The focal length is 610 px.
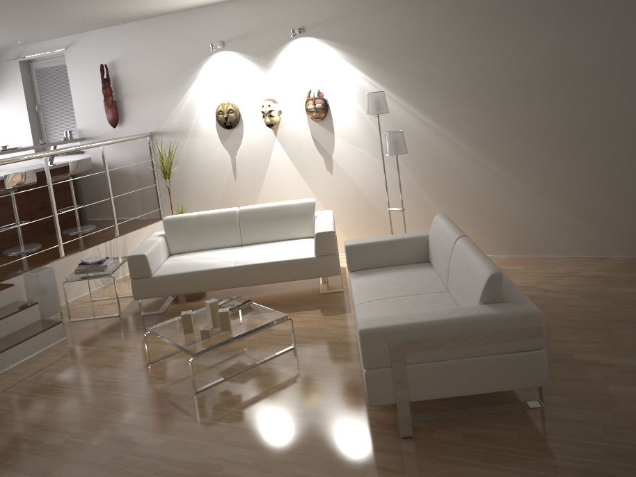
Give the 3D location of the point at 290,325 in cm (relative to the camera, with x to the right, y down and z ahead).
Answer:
(-19, 60, 437)

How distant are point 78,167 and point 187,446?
458 centimetres

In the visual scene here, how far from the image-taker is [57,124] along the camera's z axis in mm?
7913

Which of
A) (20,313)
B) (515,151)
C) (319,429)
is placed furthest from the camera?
(515,151)

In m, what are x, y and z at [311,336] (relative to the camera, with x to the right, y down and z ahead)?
(-0.05, 0.70, 4.54)

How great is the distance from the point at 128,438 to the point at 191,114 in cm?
413

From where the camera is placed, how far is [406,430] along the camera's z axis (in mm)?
3176

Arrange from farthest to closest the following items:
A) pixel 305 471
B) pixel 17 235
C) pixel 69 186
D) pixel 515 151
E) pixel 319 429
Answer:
pixel 69 186 > pixel 17 235 > pixel 515 151 > pixel 319 429 > pixel 305 471

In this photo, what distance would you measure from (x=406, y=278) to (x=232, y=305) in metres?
1.27

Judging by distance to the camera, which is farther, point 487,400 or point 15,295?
point 15,295

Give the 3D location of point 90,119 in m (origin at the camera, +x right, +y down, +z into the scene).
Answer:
(-2.84, -1.48, 7.45)

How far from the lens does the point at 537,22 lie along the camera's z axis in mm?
5038

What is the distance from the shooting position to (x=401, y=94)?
5712mm

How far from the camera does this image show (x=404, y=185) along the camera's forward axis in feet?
19.6

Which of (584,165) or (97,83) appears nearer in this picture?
(584,165)

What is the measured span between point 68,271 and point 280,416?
136 inches

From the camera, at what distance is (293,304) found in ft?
17.2

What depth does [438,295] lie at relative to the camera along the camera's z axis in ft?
12.8

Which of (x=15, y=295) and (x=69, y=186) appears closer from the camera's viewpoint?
(x=15, y=295)

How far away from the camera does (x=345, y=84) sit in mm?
5921

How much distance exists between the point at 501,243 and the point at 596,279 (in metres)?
0.99

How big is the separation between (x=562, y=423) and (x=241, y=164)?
4.43m

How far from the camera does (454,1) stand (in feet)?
17.3
